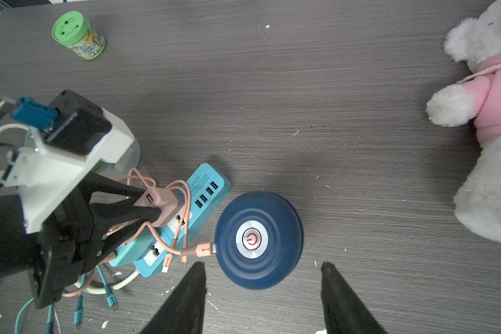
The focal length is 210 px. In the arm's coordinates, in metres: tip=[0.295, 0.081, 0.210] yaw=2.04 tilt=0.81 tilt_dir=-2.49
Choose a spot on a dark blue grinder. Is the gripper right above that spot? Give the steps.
Dark blue grinder: at (259, 239)
Going straight down, the gripper lands at: (291, 253)
Gap right in the image ≈ -0.027 m
Gap up in the image ≈ 0.010 m
Image right, in the arm's axes = (cos(yaw), sin(yaw)) = (cos(2.04), sin(2.04)) = (-0.452, 0.892)
Image up, in the arm's axes = (-sin(yaw), cos(yaw)) = (-0.892, -0.452)
Move = gap right × image right + gap up × image up = -0.027 × (-0.452, 0.892) + 0.010 × (-0.892, -0.452) = (0.003, -0.029) m
Goal = tip + move = (0.295, 0.081) + (0.003, -0.029) = (0.298, 0.052) m
Length of the move = √(0.003² + (-0.029)²) = 0.029 m
Lined up (within 0.02 m)? 0.029 ≥ 0.02, so no
